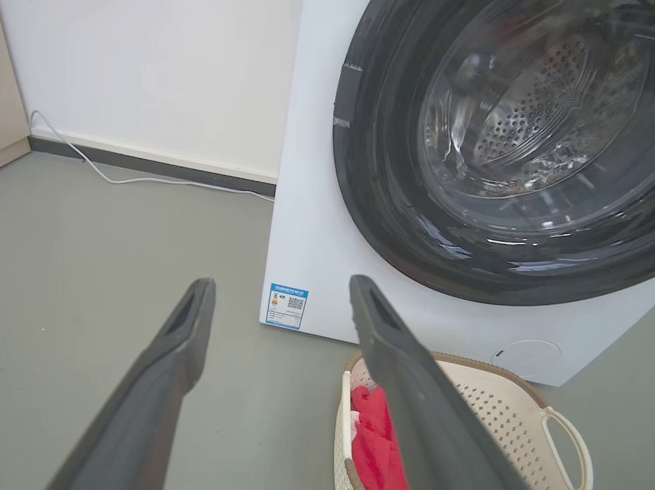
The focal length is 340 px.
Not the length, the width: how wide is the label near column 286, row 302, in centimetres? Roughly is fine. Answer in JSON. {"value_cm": 7}
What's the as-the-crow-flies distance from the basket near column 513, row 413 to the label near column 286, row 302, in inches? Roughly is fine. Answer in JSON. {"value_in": 15}
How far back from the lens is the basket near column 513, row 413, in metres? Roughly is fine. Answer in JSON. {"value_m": 0.48}
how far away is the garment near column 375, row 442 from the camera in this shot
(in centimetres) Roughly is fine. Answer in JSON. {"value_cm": 41}
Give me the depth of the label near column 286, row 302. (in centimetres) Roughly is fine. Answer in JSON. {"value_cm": 61}
